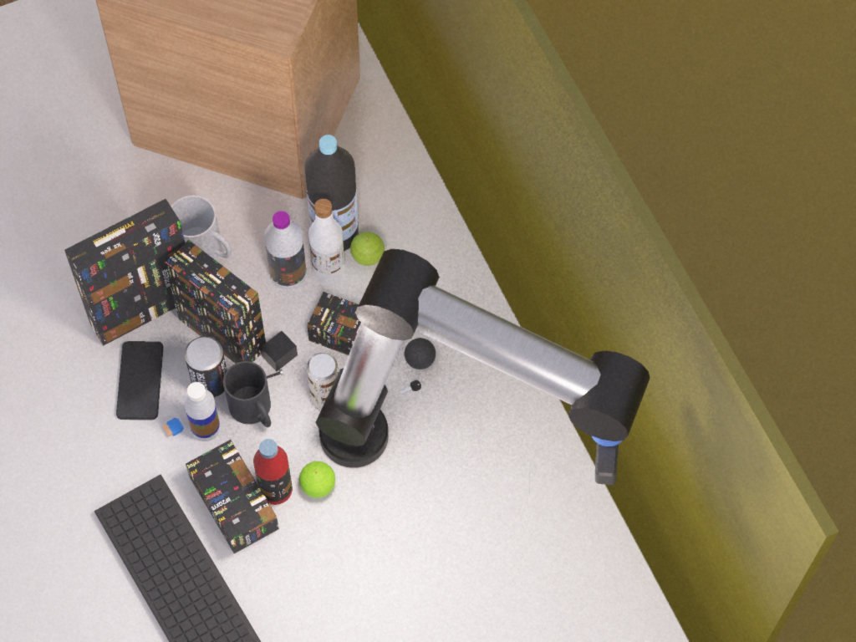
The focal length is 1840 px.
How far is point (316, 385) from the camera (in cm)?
316.9
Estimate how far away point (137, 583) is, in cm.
309.9
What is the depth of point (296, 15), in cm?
308.8
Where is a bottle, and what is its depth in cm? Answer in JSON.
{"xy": [272, 472], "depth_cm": 305.9}
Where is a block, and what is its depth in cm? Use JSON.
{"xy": [278, 351], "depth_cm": 327.0}
